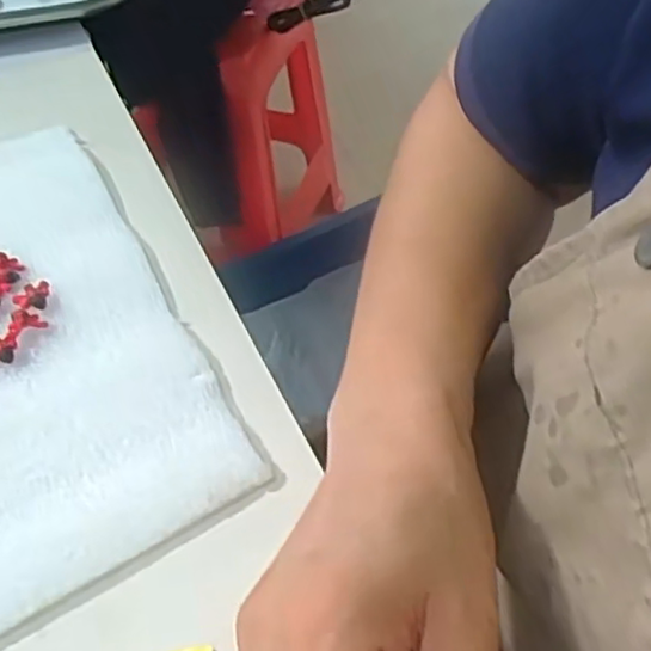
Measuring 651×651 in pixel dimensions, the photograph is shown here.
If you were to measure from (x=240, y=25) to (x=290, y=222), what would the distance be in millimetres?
417

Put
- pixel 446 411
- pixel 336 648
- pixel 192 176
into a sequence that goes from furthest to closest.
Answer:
pixel 192 176 > pixel 446 411 > pixel 336 648

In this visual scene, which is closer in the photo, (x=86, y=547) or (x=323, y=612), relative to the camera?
(x=323, y=612)

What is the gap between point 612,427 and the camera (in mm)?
197

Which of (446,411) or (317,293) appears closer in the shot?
(446,411)

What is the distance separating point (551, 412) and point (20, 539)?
0.616 ft

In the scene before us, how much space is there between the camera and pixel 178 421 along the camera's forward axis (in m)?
0.313

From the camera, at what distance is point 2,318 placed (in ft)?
1.128

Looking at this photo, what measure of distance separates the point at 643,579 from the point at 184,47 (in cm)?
92.4

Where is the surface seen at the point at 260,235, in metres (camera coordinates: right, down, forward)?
(-0.094, -0.131, 1.158)

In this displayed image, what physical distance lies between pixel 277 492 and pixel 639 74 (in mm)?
187

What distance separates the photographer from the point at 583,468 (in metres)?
0.209

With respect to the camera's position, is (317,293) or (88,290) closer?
(88,290)

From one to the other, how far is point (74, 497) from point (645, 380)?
0.671 feet

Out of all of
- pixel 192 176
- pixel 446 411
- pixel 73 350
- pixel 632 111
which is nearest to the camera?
pixel 632 111

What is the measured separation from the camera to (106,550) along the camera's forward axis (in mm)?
283

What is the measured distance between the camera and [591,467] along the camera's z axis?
0.207 meters

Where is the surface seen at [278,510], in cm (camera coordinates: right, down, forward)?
(-1.7, 6.8, 29.5)

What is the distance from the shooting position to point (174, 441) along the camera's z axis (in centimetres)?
30.7

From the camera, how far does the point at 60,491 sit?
29.6 cm

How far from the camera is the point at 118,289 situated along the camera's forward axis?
356mm

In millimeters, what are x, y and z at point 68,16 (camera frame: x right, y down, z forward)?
(-158, -191, 488)

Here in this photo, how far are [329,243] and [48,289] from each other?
794 millimetres
